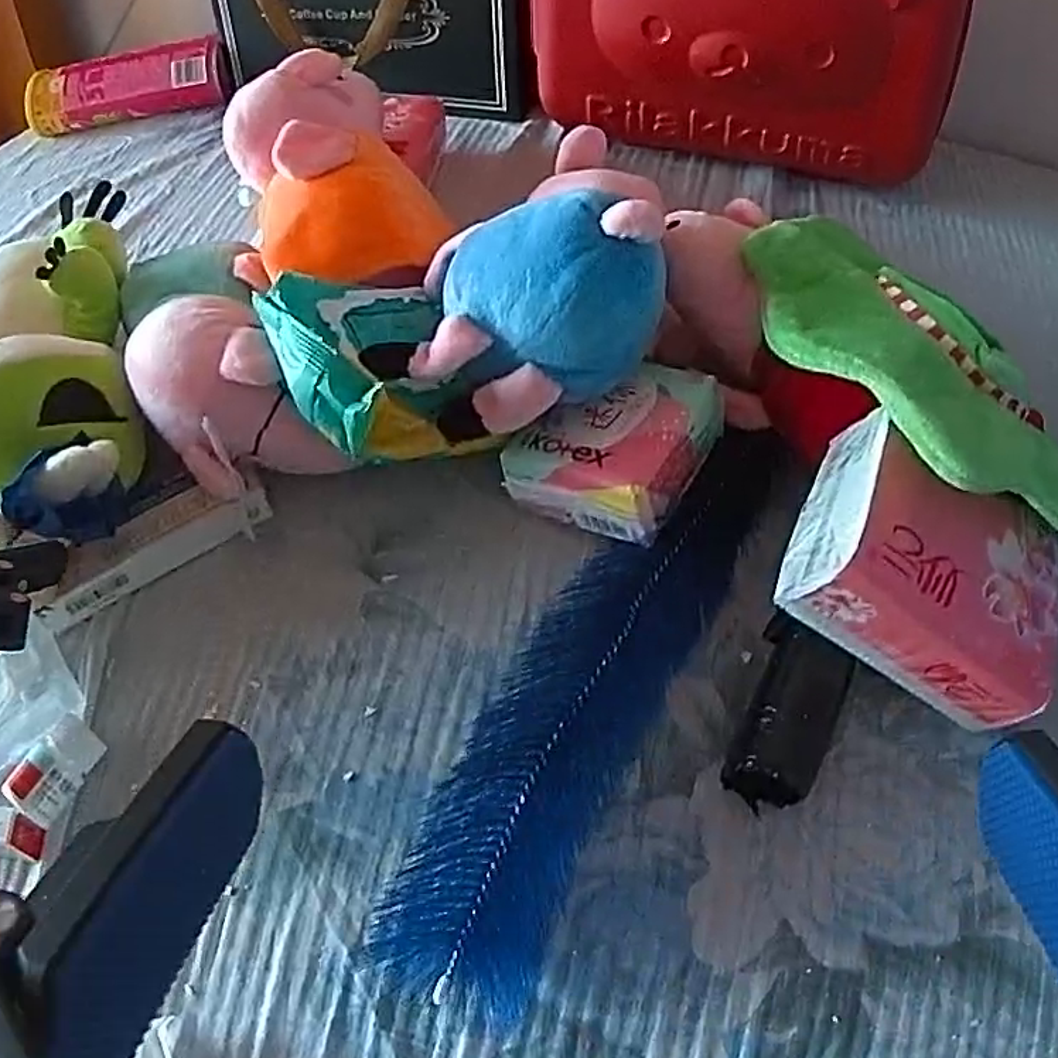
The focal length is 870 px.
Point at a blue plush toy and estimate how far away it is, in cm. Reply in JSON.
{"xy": [553, 293], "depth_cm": 33.5}
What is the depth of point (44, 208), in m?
0.601
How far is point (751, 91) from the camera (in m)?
0.534
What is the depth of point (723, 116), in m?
0.564
